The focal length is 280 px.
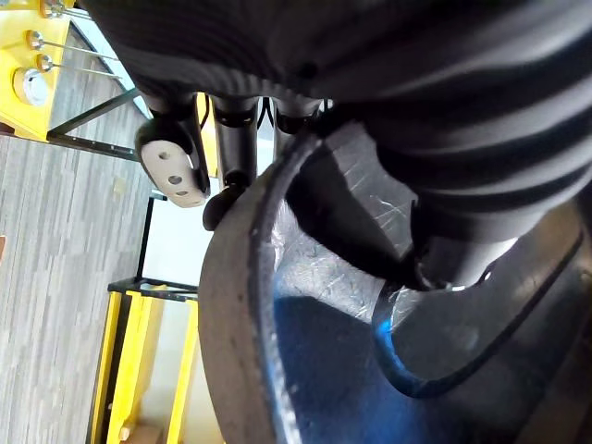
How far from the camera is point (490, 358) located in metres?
0.15

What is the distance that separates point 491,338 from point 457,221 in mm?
127

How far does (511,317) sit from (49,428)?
1961 millimetres

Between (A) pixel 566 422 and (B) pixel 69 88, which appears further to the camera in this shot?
(B) pixel 69 88

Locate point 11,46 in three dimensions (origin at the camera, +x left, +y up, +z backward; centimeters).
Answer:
(64.9, 41.6, -60.9)

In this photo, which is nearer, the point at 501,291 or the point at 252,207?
the point at 252,207

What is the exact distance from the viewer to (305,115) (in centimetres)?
10.0

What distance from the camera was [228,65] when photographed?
0.07 metres

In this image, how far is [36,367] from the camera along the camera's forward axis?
1173 millimetres

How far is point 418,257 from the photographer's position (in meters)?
0.10

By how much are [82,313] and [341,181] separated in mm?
1833

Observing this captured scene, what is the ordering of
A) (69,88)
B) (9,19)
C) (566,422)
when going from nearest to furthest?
1. (566,422)
2. (9,19)
3. (69,88)

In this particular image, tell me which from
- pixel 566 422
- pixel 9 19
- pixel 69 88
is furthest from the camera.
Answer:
pixel 69 88

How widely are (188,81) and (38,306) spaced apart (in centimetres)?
151.5

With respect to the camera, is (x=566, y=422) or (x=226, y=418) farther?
(x=566, y=422)

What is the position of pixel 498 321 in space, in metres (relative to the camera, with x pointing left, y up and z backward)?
(-0.113, -0.052, -0.160)

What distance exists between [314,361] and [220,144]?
0.316ft

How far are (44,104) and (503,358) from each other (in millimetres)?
1069

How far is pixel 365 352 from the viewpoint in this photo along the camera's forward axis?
0.13 metres

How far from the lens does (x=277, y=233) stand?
77 millimetres

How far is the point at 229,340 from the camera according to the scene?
64 mm

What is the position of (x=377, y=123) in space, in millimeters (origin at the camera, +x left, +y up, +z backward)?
(-17, 24, -62)

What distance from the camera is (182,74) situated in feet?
0.25
